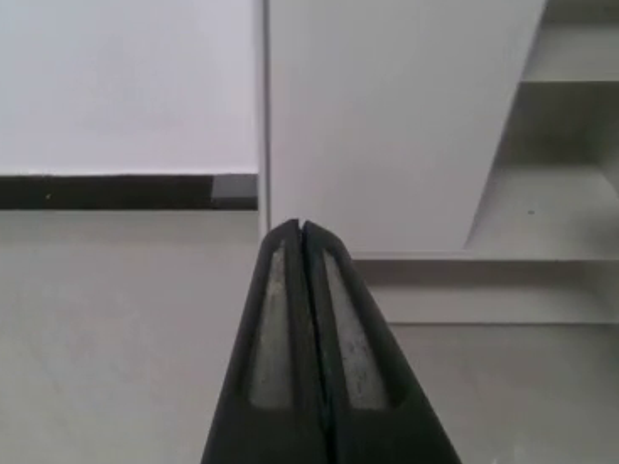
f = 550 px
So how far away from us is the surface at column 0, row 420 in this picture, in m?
0.568 m

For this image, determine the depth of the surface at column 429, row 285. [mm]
726 mm

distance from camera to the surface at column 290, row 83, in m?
0.470 m

